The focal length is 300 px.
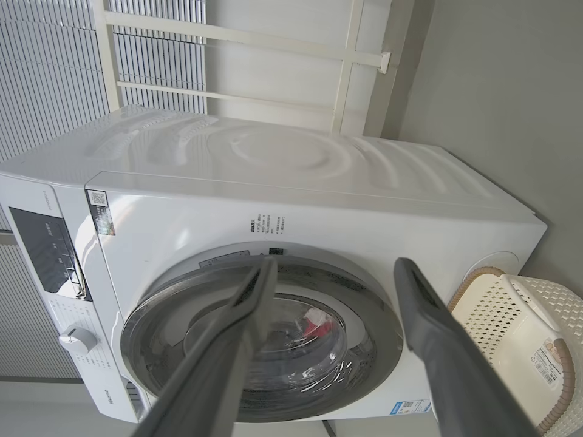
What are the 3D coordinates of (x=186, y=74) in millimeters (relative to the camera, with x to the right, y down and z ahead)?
(-419, -573, 1292)

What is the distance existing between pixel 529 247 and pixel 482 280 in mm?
108

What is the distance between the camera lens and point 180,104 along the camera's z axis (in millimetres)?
1348

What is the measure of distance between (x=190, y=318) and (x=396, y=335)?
1.153 ft

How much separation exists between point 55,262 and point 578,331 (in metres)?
0.729

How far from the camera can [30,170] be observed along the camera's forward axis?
42.8 centimetres

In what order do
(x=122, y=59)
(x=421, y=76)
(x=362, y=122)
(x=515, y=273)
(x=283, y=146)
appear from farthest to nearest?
(x=362, y=122) → (x=122, y=59) → (x=421, y=76) → (x=283, y=146) → (x=515, y=273)

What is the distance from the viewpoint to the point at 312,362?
0.663 metres

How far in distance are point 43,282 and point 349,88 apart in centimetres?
127.9

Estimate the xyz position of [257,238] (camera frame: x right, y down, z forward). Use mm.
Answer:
(-51, 31, 449)

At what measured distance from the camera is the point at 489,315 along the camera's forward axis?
1.718 ft

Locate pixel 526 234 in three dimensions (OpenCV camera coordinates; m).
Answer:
(0.402, 0.026, 0.465)

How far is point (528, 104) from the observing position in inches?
22.16

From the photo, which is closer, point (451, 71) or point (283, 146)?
point (283, 146)

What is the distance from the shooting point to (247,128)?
74.2 cm

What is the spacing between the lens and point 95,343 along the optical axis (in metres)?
0.541

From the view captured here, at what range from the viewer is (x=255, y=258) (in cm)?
42.6

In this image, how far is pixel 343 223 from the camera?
1.443ft

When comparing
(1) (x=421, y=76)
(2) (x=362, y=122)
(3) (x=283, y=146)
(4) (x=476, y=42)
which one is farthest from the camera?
(2) (x=362, y=122)

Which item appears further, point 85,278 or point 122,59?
point 122,59

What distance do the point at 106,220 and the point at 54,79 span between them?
1.238m

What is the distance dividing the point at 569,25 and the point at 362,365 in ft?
2.401
